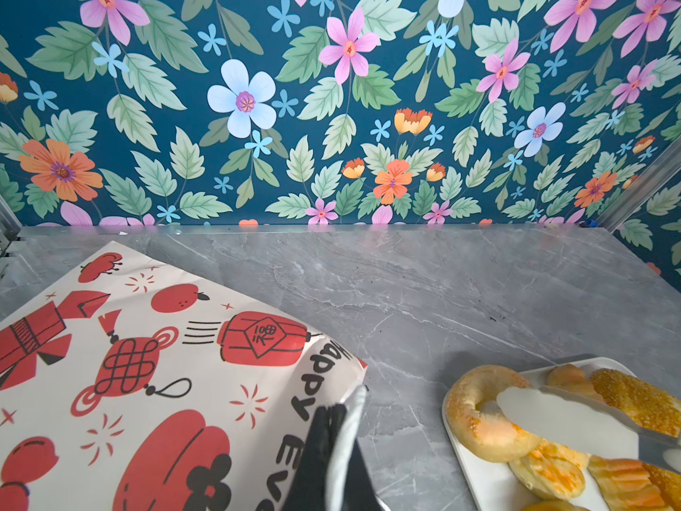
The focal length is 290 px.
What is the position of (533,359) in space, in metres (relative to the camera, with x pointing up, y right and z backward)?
(-0.137, 0.271, -0.406)

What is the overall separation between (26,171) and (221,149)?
0.835ft

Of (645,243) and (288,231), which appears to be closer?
(288,231)

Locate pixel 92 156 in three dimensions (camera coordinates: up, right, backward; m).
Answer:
(0.125, -0.335, -0.377)

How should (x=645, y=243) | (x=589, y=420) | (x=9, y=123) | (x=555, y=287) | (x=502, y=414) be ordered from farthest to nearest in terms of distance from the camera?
(x=645, y=243) > (x=555, y=287) > (x=9, y=123) > (x=502, y=414) > (x=589, y=420)

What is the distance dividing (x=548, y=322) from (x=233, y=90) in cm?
56.3

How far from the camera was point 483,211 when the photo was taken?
621 millimetres

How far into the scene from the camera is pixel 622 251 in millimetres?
641

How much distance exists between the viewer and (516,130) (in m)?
0.506

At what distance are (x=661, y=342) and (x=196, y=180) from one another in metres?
0.781

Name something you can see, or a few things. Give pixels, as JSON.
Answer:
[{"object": "paper bag", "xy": [117, 354]}]

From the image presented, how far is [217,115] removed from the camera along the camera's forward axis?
1.254 ft

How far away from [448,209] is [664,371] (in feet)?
1.297

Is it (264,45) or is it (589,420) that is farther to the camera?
(264,45)

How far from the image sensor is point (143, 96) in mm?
348

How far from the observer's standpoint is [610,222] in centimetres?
71.3

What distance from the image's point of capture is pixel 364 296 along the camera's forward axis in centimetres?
42.3

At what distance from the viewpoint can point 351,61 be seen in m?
0.378
